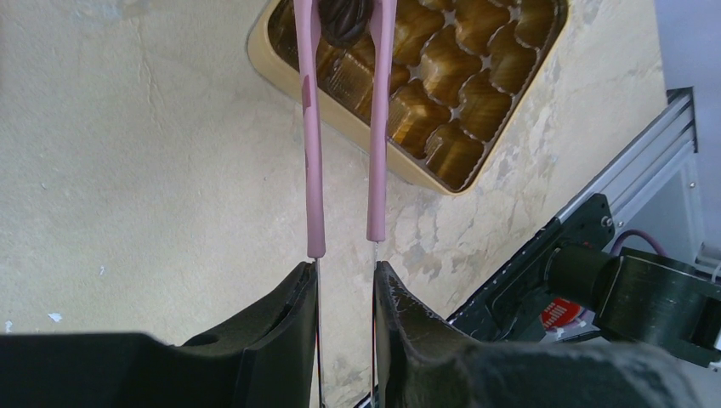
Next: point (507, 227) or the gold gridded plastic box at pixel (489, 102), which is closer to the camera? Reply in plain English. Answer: The gold gridded plastic box at pixel (489, 102) is nearer the lens.
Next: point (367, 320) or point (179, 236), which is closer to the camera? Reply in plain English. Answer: Point (179, 236) is nearer the lens.
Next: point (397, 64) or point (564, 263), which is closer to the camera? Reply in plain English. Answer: Point (397, 64) is nearer the lens.
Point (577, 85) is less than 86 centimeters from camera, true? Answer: yes
